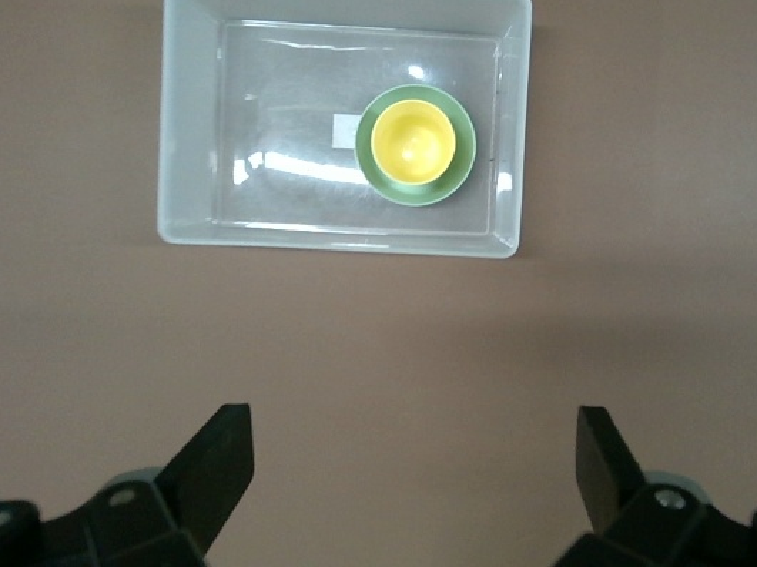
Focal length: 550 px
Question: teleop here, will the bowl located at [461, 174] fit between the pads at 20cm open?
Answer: yes

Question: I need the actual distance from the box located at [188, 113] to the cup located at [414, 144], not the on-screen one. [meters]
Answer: approx 0.214m

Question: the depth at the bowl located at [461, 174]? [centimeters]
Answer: The camera is 55.4cm from the bowl located at [461, 174].

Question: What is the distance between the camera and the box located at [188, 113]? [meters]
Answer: 0.517m from the camera.

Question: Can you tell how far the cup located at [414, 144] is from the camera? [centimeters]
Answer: About 54.5cm.

